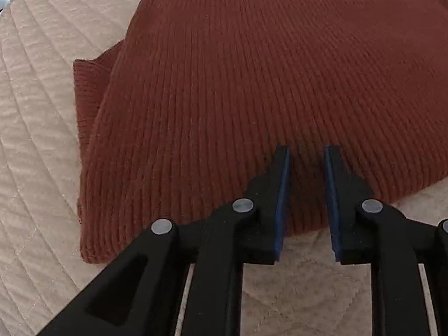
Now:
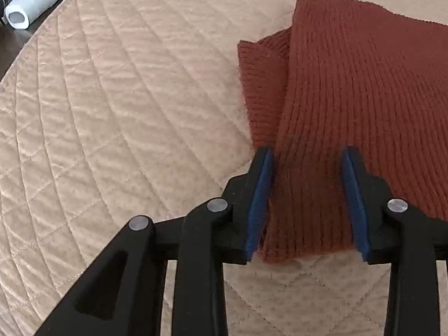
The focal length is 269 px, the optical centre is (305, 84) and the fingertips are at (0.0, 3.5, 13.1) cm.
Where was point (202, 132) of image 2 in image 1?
[54, 151]
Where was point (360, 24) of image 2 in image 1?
[204, 13]
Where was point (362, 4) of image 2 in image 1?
out of view
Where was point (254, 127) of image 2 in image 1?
[83, 143]
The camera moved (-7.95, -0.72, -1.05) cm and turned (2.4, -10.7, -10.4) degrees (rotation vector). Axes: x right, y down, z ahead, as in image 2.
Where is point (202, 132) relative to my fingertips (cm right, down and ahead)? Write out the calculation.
Match in image 1: (54, 151)
Lens distortion: too large to triangulate
Depth ≈ 14.4 cm
Right of the camera ≈ -5.8 cm
Down from the camera ≈ 2.8 cm
Offset = (right, down, depth) − fingertips = (-5.8, 2.8, 14.4) − (0.0, 3.5, 13.1) = (-5.8, -0.7, 1.3) cm
Would closing now pinch that exact spot? no
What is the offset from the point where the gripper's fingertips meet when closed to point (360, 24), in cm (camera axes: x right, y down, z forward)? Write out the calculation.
Match in image 1: (204, 13)
Lens distortion: too large to triangulate
Depth ≈ 21.1 cm
Right of the camera ≈ 4.5 cm
Down from the camera ≈ -4.9 cm
Offset = (right, down, depth) − fingertips = (4.5, -4.9, 21.1) − (0.0, 3.5, 13.1) = (4.5, -8.4, 8.0) cm
Would closing now pinch that exact spot? no
